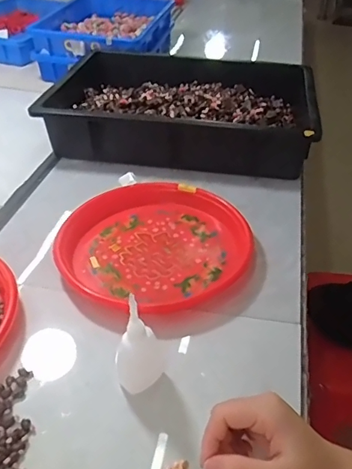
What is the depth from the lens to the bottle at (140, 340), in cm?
42.5
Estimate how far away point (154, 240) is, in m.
0.57
